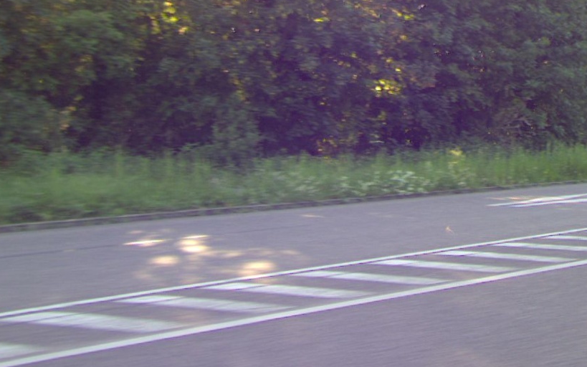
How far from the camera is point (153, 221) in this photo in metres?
11.7

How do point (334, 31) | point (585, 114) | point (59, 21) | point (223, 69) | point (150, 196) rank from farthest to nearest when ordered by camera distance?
point (585, 114) > point (223, 69) > point (334, 31) > point (59, 21) > point (150, 196)

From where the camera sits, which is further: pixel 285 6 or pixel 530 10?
pixel 530 10

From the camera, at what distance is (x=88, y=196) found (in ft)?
43.0

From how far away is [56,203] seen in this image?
1270 cm

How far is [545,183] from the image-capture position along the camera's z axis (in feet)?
60.4

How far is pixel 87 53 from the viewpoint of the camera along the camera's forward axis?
22105 mm

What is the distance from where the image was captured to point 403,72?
23845 millimetres

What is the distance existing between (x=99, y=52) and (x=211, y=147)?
3970 mm

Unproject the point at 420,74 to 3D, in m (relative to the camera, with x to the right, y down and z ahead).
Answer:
(4.22, -3.47, 22.95)

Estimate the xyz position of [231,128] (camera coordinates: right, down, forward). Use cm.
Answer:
(-178, -153, 2055)

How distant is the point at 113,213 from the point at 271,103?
440 inches

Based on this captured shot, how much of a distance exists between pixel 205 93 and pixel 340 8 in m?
4.78

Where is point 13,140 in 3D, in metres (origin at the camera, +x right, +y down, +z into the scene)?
(-6.66, -1.03, 17.51)

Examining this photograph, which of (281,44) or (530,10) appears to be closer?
(281,44)

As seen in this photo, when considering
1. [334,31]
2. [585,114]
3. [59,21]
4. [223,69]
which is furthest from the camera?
[585,114]

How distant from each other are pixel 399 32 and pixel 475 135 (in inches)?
215

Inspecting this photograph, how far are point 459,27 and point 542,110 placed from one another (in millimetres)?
6175

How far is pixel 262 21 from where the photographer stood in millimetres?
21108

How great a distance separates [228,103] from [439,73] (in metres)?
8.82

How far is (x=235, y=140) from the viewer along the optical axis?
2069 centimetres

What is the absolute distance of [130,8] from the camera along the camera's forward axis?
20086 mm
